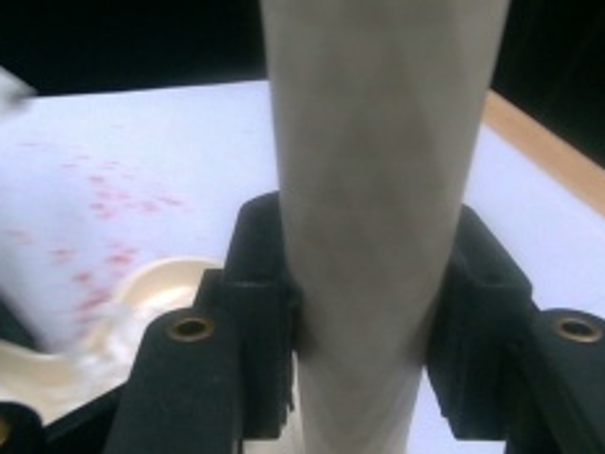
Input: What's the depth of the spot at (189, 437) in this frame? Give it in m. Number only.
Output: 0.054
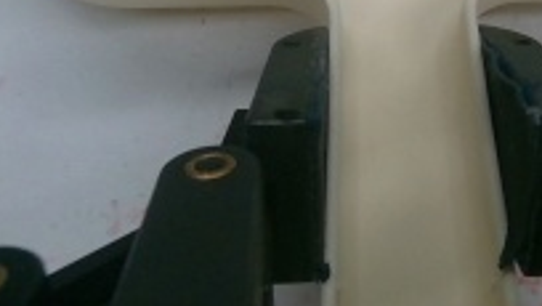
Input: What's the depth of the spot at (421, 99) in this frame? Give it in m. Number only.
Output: 0.106
